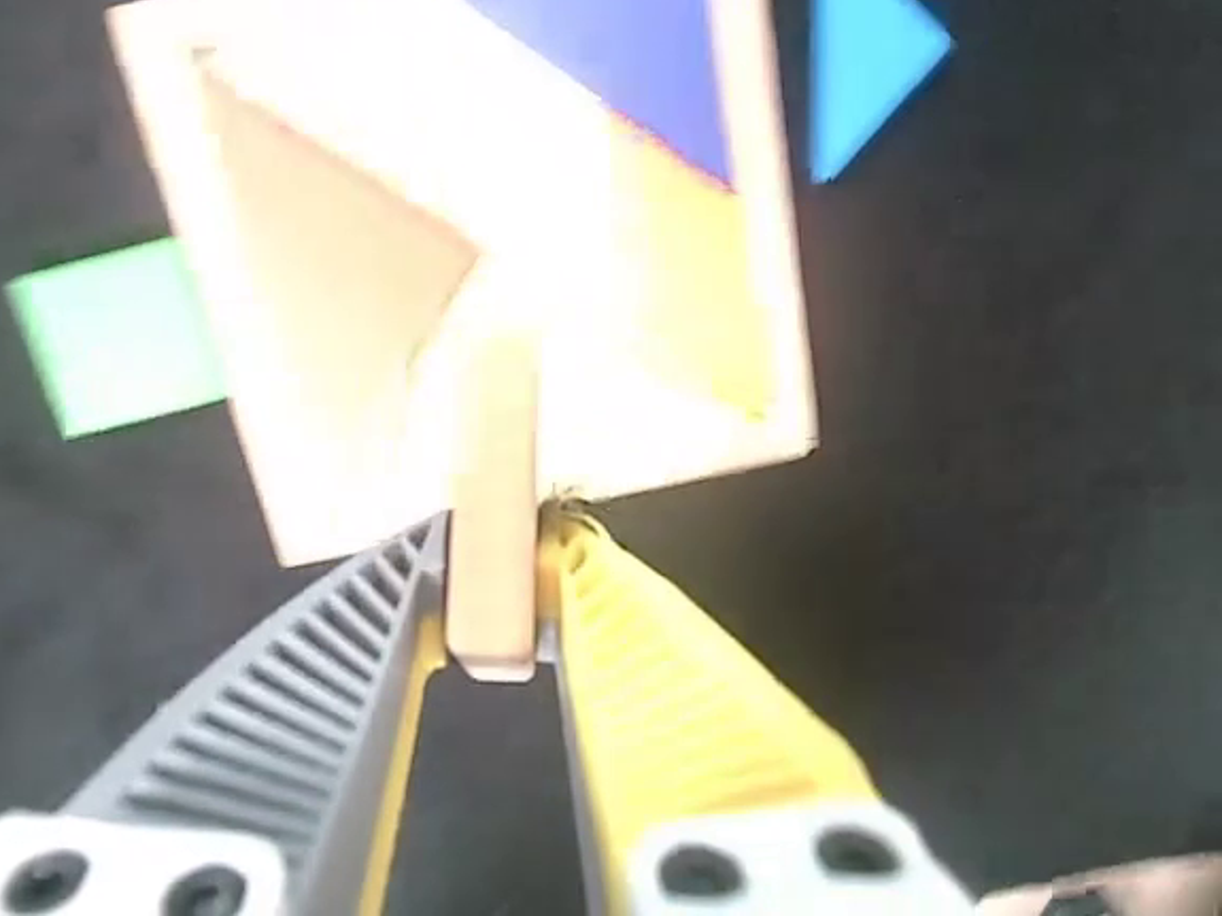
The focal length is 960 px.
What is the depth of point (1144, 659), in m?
0.238
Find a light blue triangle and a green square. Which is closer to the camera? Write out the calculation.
Light blue triangle: pixel (863, 45), depth ~ 18.7 cm
Green square: pixel (115, 332), depth ~ 20.7 cm
Comparison: 18.7 < 20.7
Closer: light blue triangle
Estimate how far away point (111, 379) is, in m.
0.211
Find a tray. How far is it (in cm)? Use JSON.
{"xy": [776, 215], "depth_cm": 19.9}
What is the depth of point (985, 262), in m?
0.204
